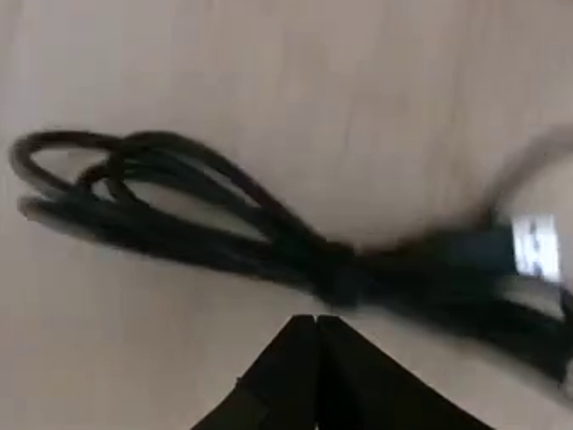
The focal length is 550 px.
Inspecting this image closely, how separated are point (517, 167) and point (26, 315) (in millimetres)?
118

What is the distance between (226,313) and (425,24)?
0.08 metres

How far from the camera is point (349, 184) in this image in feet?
0.42

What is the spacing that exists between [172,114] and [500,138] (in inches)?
3.08

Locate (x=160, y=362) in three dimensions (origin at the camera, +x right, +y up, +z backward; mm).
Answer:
(-28, -33, -119)

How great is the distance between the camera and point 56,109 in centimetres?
11.3

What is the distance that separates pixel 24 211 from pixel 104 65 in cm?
3.5

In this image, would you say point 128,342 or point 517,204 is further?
point 517,204

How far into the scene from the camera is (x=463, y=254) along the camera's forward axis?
130 millimetres

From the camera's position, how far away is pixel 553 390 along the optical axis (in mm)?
142

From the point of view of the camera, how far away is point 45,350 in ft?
0.37

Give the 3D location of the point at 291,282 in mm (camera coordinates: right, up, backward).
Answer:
(1, -15, -123)

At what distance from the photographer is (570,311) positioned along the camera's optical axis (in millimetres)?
140

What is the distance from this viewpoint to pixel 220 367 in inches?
4.79

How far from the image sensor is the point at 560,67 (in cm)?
13.9

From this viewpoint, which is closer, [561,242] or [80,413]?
[80,413]

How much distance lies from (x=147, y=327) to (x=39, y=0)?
0.233 ft

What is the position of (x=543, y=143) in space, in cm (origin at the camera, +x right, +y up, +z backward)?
(6.3, 1.7, -13.9)

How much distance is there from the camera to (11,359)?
111 millimetres

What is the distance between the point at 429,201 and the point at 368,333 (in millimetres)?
35
